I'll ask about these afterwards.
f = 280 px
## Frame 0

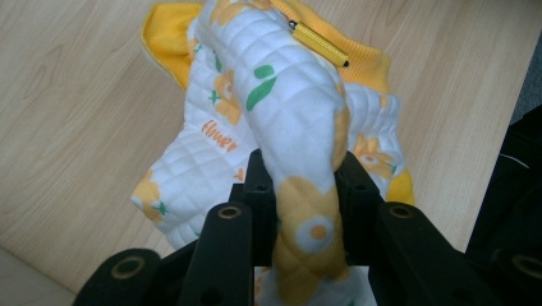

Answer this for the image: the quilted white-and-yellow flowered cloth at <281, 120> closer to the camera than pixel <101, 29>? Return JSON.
{"value": true}
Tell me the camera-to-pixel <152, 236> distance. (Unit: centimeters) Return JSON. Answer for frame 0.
{"value_cm": 23.0}
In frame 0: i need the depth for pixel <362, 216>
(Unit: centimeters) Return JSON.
{"value_cm": 8.0}
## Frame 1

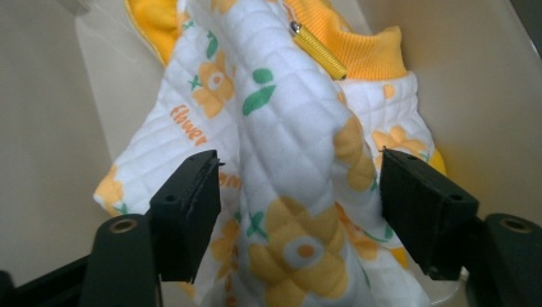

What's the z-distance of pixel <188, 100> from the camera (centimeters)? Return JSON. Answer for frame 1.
{"value_cm": 13.6}
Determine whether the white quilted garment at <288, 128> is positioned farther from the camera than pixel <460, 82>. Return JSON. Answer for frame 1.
{"value": false}
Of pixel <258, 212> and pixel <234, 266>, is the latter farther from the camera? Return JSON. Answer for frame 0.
{"value": false}
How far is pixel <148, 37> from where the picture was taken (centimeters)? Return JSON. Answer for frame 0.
{"value_cm": 17.3}
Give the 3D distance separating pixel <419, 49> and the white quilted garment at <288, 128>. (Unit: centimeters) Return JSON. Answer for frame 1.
{"value_cm": 10.8}
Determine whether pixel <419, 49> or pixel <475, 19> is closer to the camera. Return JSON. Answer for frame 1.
{"value": "pixel <475, 19>"}
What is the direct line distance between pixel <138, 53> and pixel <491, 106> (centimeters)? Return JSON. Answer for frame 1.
{"value_cm": 18.6}
